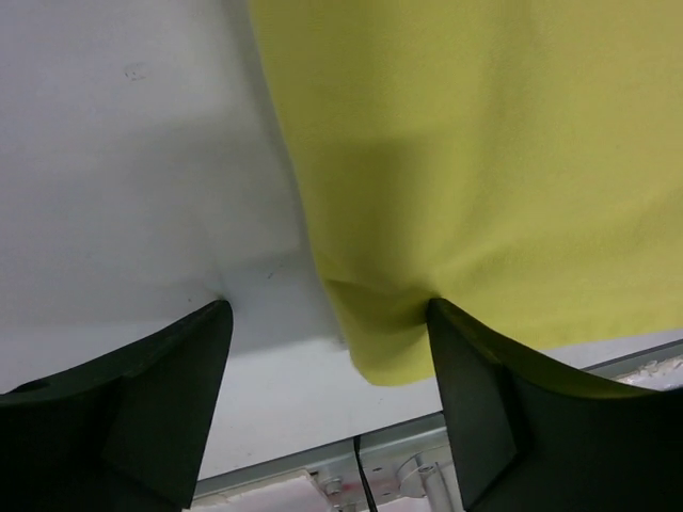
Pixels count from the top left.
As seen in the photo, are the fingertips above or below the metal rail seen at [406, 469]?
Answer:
above
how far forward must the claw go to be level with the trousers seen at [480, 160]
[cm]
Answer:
~1.2 cm
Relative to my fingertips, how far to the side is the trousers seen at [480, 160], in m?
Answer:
right by 0.043 m
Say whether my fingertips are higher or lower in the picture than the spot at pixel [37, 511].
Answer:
higher
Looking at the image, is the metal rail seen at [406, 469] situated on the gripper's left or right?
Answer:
right
